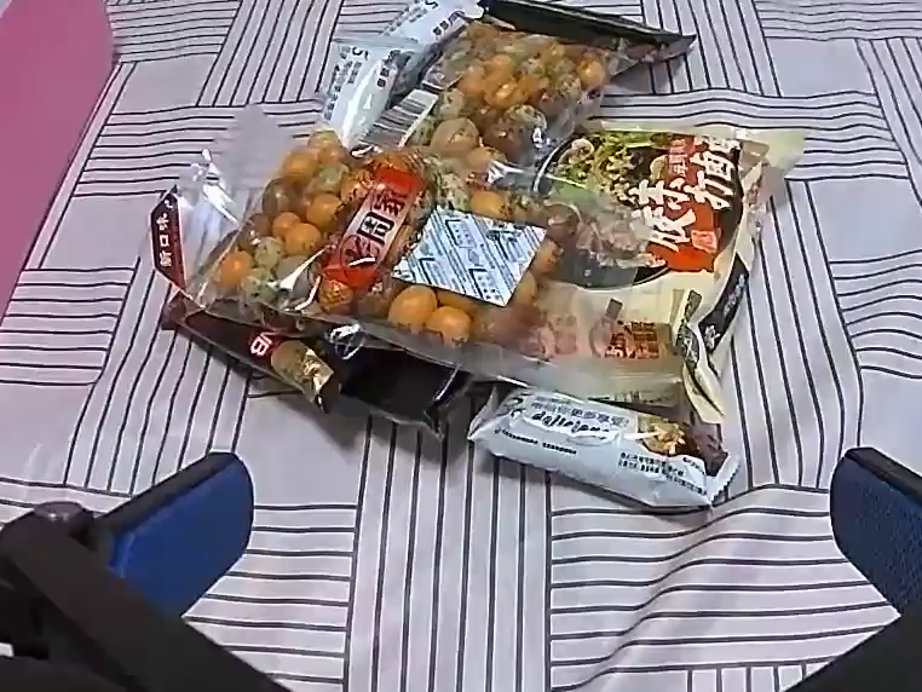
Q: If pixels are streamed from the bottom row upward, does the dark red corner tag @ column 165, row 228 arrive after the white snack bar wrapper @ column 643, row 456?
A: Yes.
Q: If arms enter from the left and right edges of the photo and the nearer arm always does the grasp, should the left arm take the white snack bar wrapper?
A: No.
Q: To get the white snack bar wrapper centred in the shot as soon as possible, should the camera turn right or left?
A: Right.
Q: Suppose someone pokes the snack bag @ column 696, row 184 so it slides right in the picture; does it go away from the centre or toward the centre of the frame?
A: Away from the centre.
